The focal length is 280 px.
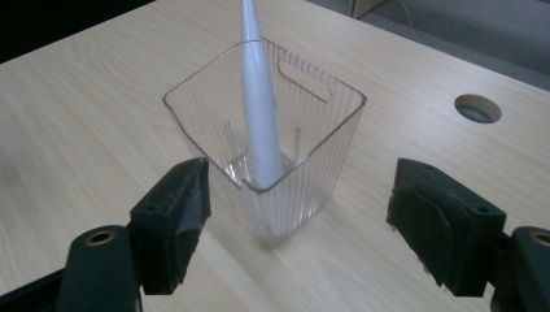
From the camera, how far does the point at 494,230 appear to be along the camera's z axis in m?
0.06

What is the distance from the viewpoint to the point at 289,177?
154mm

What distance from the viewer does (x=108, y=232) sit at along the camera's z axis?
0.213 ft

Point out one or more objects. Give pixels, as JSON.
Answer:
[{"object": "clear cup", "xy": [302, 187]}]

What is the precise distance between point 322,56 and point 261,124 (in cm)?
23.6

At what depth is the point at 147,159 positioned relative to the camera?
29.9 cm

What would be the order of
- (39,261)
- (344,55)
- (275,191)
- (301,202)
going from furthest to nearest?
(344,55) → (39,261) → (301,202) → (275,191)

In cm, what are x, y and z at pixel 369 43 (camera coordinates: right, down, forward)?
(13.9, -16.5, 41.3)

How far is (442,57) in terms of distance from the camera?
0.39 metres

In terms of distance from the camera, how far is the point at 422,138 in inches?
11.89

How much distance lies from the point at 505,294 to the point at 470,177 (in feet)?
0.82

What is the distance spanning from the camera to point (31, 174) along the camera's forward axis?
0.29 metres

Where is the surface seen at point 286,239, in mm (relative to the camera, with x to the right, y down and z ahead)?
(10, 71, 238)

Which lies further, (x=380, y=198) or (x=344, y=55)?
(x=344, y=55)

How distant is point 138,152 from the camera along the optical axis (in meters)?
0.30

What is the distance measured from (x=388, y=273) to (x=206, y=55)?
35.8 cm

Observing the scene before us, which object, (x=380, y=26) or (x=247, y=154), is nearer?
(x=247, y=154)

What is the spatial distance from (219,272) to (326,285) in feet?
0.28
